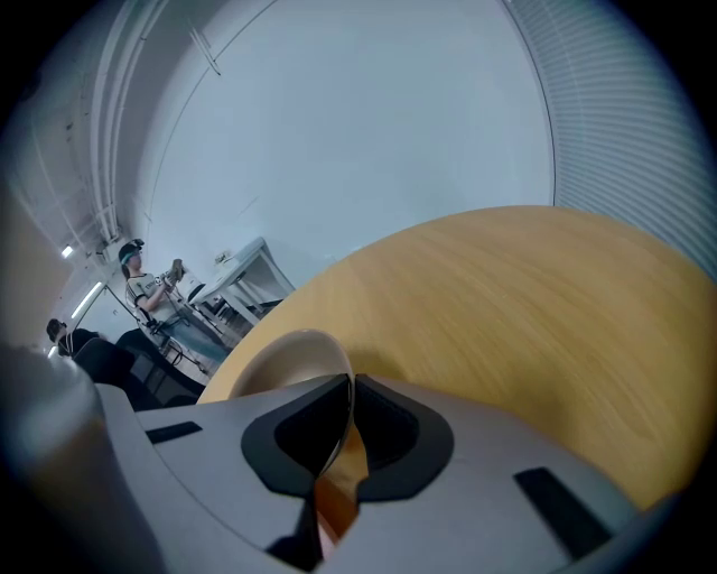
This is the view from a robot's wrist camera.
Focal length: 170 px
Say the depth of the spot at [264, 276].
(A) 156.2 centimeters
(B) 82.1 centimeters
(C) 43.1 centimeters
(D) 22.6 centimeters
(A)
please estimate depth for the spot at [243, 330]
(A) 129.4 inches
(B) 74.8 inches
(B)
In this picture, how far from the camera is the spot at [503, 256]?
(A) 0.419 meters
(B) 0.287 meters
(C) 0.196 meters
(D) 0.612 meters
(C)
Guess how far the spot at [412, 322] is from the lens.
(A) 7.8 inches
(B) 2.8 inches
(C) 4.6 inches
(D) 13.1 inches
(A)
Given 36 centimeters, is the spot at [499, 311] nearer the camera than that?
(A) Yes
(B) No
(A)
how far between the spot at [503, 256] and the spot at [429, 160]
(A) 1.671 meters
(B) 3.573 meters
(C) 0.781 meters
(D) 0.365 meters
(C)
